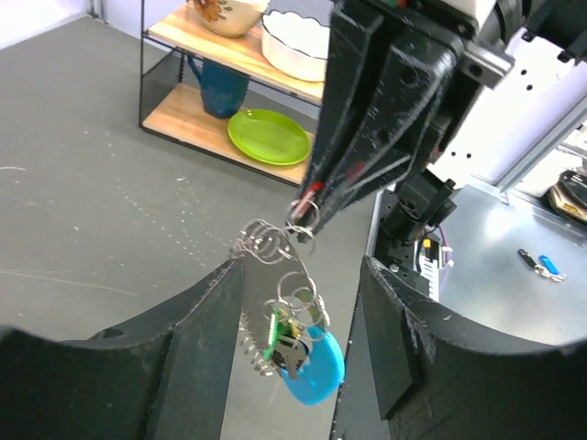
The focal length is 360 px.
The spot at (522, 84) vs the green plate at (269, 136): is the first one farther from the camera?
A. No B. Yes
A
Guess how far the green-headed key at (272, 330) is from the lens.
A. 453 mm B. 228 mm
B
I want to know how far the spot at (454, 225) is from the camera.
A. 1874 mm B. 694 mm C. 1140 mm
B
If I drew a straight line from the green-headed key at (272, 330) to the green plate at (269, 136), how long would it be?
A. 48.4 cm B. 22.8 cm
A
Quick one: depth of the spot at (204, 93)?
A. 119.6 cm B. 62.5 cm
B
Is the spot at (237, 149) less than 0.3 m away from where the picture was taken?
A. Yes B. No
B
